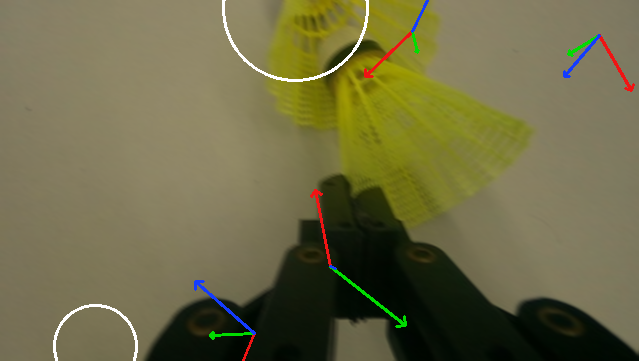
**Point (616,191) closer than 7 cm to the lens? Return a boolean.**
false

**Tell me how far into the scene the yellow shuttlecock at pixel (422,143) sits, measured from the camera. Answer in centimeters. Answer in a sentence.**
Its depth is about 10.4 cm.

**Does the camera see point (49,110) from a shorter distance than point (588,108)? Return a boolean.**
true

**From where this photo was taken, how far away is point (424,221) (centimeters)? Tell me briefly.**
Around 12.4 cm.

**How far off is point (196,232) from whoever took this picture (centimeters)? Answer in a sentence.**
The camera is 12.5 cm from point (196,232).

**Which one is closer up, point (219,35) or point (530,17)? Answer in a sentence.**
Point (219,35) is closest.

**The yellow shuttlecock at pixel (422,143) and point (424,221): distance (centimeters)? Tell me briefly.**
Just about 3.5 cm.

